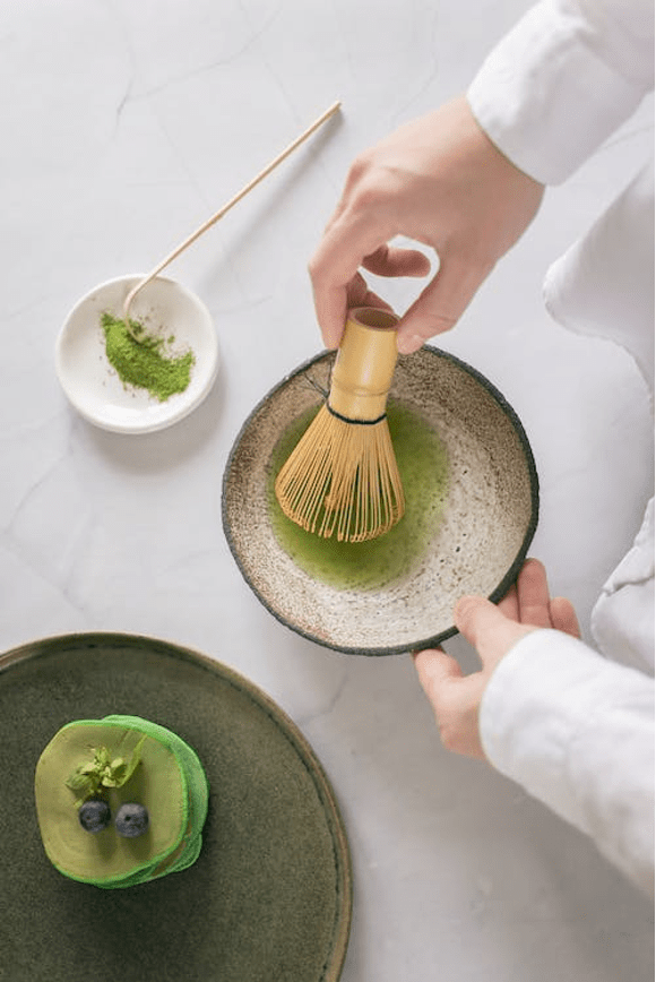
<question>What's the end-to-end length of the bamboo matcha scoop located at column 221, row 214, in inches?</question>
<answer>6 in</answer>
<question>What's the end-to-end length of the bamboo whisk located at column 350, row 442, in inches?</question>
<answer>5 in</answer>
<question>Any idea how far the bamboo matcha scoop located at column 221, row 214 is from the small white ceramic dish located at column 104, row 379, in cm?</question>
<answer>11 cm</answer>
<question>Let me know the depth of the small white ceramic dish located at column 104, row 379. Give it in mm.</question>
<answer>776 mm</answer>
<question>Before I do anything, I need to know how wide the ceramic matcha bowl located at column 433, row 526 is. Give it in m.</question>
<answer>0.16 m</answer>
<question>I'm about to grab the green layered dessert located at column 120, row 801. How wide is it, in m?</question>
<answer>0.09 m</answer>
